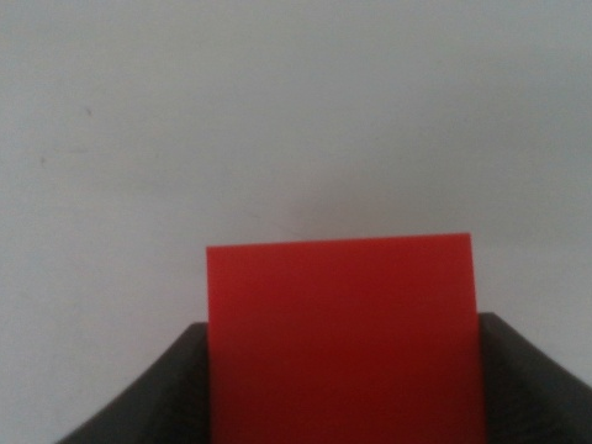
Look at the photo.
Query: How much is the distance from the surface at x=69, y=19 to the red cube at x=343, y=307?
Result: 0.134 m
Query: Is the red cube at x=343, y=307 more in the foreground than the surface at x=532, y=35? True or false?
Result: true
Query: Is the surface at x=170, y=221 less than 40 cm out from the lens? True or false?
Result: true
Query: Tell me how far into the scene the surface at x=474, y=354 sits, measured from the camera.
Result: 0.108 m
